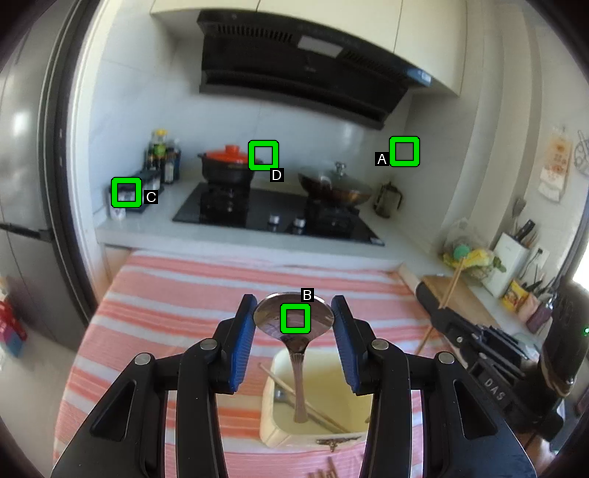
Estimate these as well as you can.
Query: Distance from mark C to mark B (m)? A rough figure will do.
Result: Roughly 0.73 m.
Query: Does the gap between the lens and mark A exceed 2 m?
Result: No
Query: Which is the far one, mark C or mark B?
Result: Mark C.
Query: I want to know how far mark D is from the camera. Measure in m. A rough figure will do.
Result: That's 1.05 m.
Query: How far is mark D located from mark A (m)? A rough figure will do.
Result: Roughly 0.76 m.
